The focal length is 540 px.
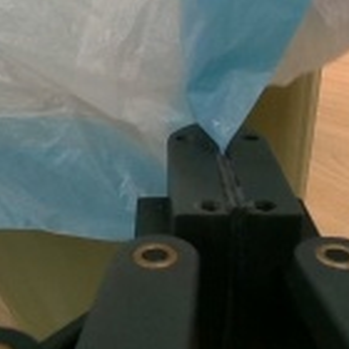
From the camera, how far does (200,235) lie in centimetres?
8.0

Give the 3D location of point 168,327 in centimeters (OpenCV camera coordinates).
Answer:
(-0.1, 1.6, 5.9)

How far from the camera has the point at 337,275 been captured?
67 mm

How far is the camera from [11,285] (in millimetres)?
249

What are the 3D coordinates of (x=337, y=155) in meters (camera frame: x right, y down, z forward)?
(0.114, -0.014, 0.382)

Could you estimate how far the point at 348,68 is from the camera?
48.0 centimetres

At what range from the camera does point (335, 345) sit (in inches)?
2.36

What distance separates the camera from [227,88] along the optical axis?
0.102 m

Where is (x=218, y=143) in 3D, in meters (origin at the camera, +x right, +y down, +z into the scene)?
(0.008, -0.006, 0.102)

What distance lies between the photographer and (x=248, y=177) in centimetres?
8.9

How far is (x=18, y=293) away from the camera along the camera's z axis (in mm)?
250

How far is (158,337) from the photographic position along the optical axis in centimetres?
5.7
